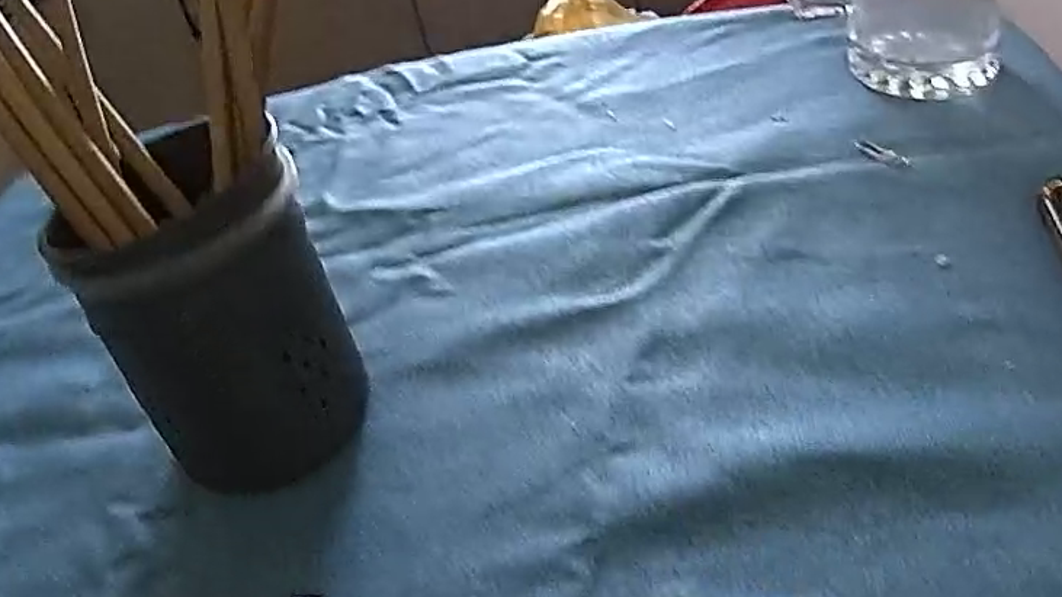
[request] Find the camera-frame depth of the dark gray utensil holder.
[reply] 24.4 cm
